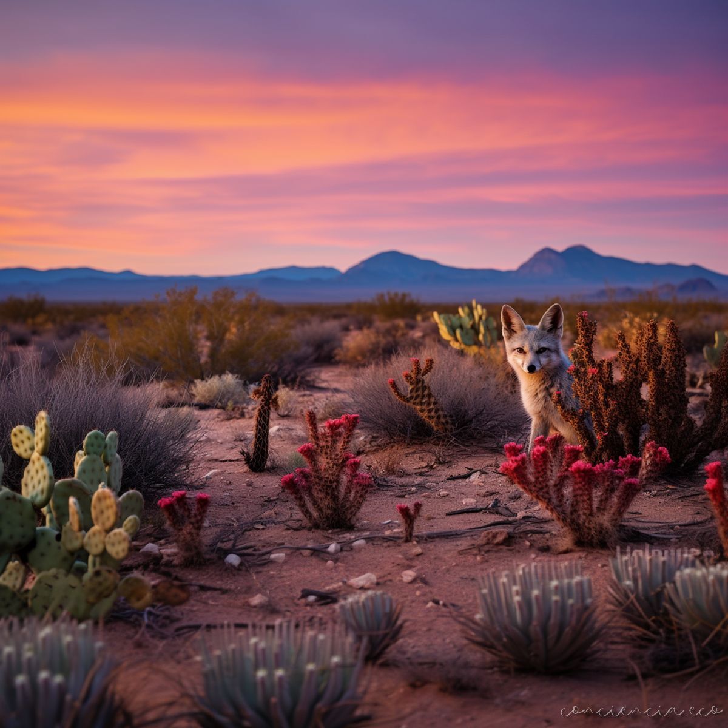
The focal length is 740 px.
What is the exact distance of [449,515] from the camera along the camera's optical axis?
625 centimetres

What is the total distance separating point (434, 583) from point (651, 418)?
3.28 metres

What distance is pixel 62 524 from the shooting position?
4.45m

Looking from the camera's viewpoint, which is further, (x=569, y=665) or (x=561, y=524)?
(x=561, y=524)

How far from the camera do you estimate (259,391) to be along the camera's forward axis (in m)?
7.98

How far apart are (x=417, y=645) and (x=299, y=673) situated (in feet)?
3.92

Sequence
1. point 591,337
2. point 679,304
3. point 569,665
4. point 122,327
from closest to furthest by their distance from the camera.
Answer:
point 569,665 < point 591,337 < point 122,327 < point 679,304

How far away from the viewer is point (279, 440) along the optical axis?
10023 millimetres

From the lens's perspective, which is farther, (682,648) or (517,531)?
(517,531)

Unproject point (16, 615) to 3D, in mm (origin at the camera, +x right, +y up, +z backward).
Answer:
(-1849, -1339, -3928)

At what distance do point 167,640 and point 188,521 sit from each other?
117cm

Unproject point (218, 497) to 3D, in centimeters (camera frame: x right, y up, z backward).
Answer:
(-140, -128, -709)

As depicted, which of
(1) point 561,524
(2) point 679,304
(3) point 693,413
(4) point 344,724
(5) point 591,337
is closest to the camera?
(4) point 344,724

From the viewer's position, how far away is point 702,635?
11.5 feet

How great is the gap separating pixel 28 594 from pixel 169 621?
80cm

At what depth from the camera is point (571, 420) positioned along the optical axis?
637 cm

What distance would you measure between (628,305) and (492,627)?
86.1ft

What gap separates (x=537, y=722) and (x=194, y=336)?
13141 millimetres

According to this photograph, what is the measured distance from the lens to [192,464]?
343 inches

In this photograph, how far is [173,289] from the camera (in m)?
16.2

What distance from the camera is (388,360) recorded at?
1267 centimetres

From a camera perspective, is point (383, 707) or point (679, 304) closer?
point (383, 707)

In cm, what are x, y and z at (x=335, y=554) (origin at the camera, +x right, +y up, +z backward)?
(-20, -137, -532)
